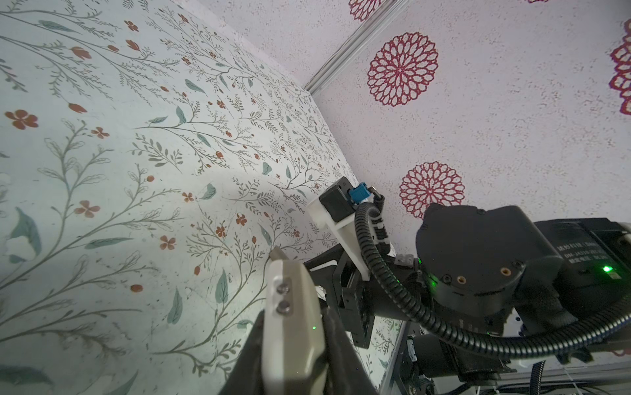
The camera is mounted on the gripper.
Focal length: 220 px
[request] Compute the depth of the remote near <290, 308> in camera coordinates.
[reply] It's about 2.6 in away.
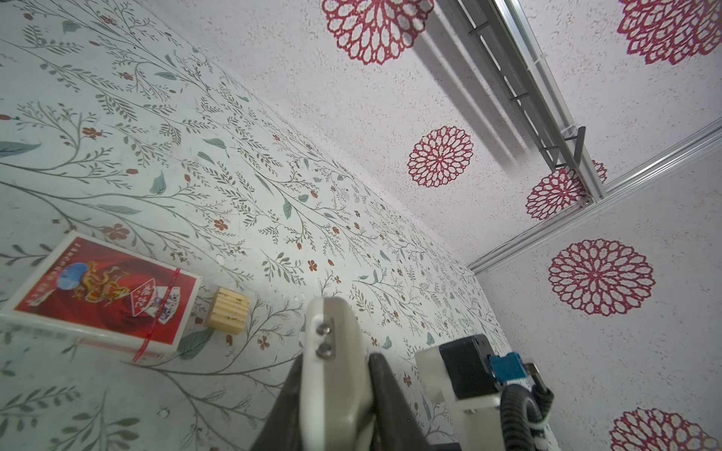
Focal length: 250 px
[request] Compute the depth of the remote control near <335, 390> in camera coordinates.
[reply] It's about 2.6 in away.
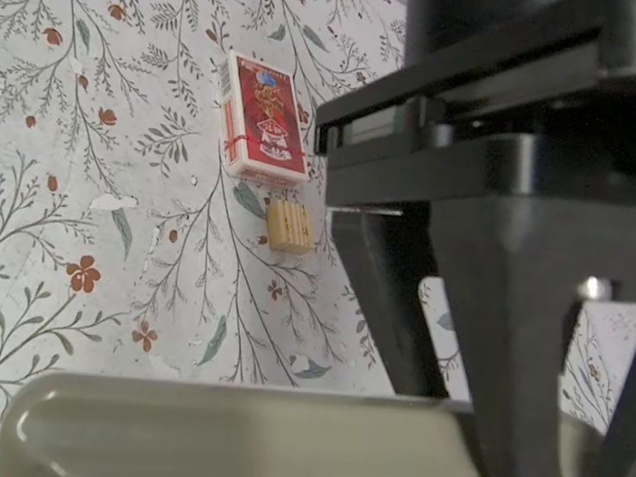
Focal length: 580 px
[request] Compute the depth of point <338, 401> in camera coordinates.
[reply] It's about 4.5 in away.
